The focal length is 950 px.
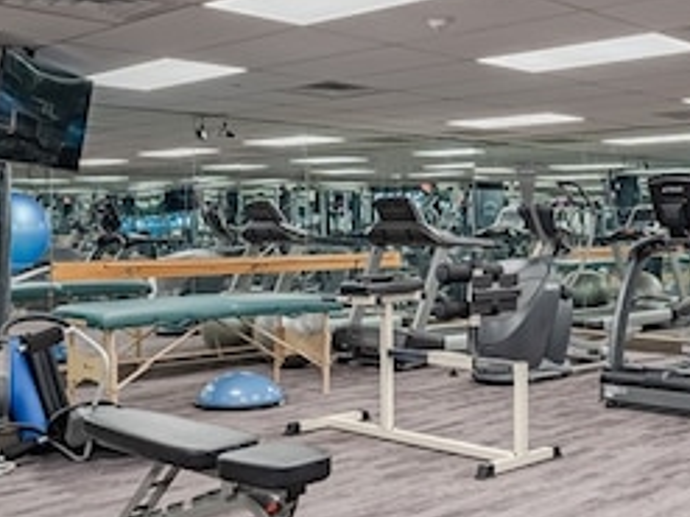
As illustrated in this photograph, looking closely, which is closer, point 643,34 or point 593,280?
point 643,34

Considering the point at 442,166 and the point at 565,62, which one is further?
the point at 442,166

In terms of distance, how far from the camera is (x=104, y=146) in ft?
34.1

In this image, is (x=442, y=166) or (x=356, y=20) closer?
(x=356, y=20)

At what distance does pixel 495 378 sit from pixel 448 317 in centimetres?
235

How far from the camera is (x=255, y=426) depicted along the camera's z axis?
229 inches

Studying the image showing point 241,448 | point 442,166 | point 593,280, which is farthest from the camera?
point 442,166

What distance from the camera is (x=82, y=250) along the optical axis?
10.2 meters

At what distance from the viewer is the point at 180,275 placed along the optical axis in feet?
26.0

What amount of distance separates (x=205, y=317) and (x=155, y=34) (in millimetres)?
1762

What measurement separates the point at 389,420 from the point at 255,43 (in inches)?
99.8

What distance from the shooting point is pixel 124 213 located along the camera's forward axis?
1134cm

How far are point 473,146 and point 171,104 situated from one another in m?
4.57

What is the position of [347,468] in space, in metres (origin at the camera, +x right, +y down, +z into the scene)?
(0.03, 1.02, 4.74)

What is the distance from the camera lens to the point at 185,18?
17.9 ft

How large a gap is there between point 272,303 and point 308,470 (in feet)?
12.2

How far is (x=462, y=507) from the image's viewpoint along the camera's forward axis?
4.01m

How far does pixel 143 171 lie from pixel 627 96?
6055 millimetres

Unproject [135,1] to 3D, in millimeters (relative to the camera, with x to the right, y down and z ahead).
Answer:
(-1090, -1368, 5112)

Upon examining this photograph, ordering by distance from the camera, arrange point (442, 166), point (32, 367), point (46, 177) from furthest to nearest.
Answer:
point (442, 166) > point (46, 177) > point (32, 367)

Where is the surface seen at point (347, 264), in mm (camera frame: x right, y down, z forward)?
(53, 41, 9111)

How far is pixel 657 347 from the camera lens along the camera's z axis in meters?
8.43

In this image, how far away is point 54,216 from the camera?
28.3 feet
